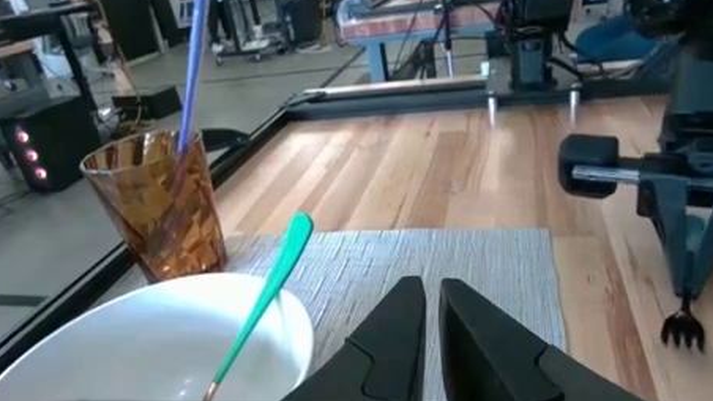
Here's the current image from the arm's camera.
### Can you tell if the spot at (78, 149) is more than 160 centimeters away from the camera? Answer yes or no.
Yes.

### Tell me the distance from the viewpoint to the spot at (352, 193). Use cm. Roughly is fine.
56 centimeters.

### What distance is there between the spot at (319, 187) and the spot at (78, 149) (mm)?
2944 millimeters.

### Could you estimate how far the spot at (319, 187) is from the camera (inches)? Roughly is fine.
23 inches.

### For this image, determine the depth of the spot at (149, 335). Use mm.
301 millimeters.

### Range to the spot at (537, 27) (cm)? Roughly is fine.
65 centimeters.

